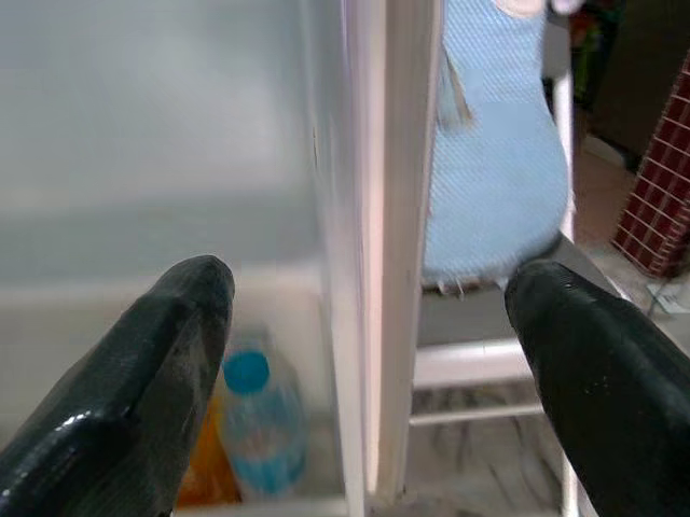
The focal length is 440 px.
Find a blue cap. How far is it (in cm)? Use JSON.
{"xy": [245, 368], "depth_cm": 30.1}
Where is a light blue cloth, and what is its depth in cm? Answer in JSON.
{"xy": [499, 177], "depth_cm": 50.4}
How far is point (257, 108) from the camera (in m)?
0.202
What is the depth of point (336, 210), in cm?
16.7
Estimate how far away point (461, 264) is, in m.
0.490
